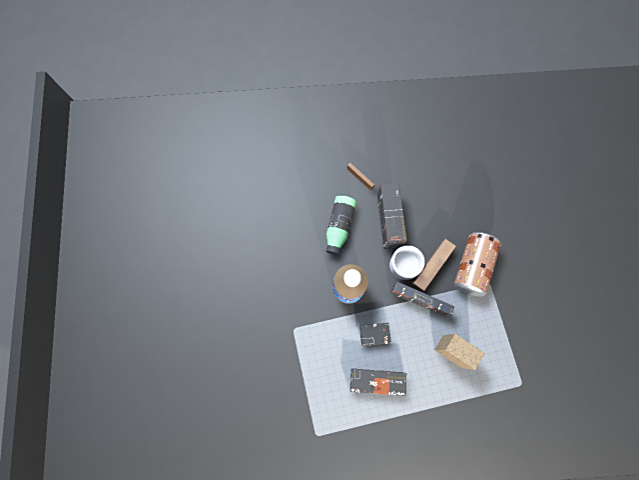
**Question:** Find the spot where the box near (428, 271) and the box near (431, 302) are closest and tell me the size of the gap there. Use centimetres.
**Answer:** about 0.8 centimeters

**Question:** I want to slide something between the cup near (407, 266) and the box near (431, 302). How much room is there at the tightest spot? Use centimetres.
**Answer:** about 1.6 centimeters

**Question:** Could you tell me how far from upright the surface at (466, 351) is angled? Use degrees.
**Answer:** about 90 degrees

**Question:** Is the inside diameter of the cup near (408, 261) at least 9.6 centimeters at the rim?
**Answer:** nope

